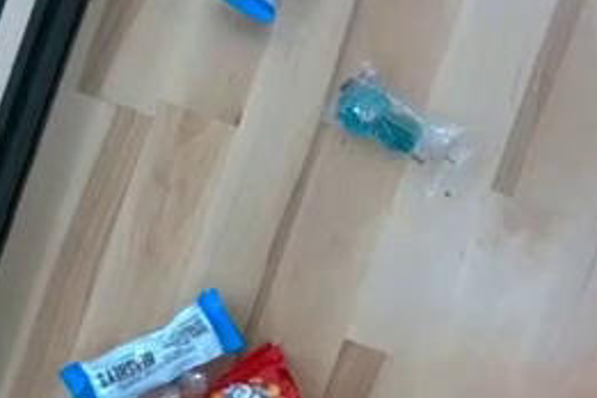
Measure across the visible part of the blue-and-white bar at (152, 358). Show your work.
True size ≈ 2.9 cm
Opposite edges: (141, 337), (168, 387)
Apparent size = √((168 - 141)² + (387 - 337)²) = 57 px
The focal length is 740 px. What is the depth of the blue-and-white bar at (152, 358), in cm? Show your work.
Distance from the camera = focal length × true size / apparent size = 740 × 2.9 / 57 = 37.6 cm
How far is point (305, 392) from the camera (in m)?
0.38
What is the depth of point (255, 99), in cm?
38.3
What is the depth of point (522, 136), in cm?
37.4
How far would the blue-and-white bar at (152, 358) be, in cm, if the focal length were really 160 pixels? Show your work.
Distance from the camera = focal length × true size / apparent size = 160 × 2.9 / 57 = 8.1 cm
